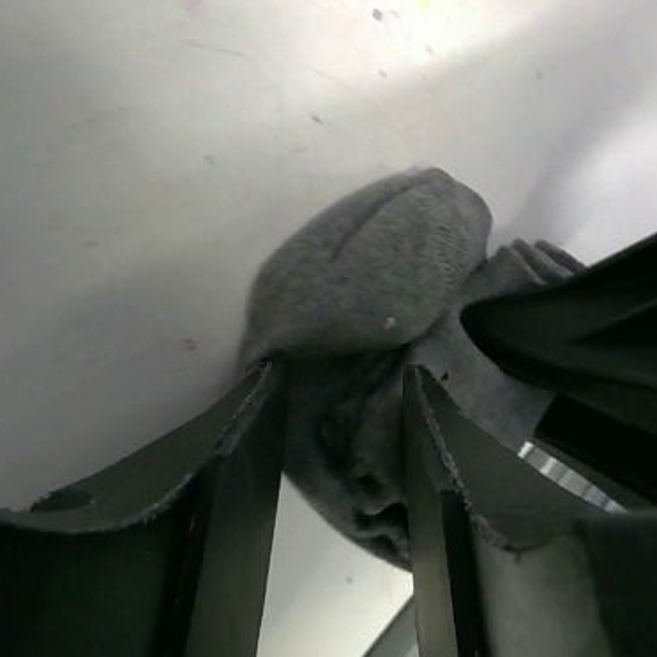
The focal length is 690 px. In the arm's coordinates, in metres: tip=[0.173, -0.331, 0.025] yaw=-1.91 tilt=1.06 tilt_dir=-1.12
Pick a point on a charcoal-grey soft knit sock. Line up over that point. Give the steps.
Charcoal-grey soft knit sock: at (366, 290)
Where the gripper would land: (317, 370)
Offset right in the picture: about 0.010 m
Offset up in the picture: about 0.017 m
Picture right, in the arm's axes = (cos(yaw), sin(yaw)) = (cos(-1.91), sin(-1.91)) = (-0.333, -0.943)
Picture up, in the arm's axes = (-sin(yaw), cos(yaw)) = (0.943, -0.333)
Move = offset right * picture right + offset up * picture up = 0.010 * (-0.333, -0.943) + 0.017 * (0.943, -0.333) = (0.013, -0.015) m
Goal = tip + move = (0.173, -0.331) + (0.013, -0.015) = (0.186, -0.346) m
Length of the move = sqrt(0.013^2 + (-0.015)^2) = 0.01985 m
Lined up before moving (within 0.02 m)? 0.01985 < 0.02, so yes
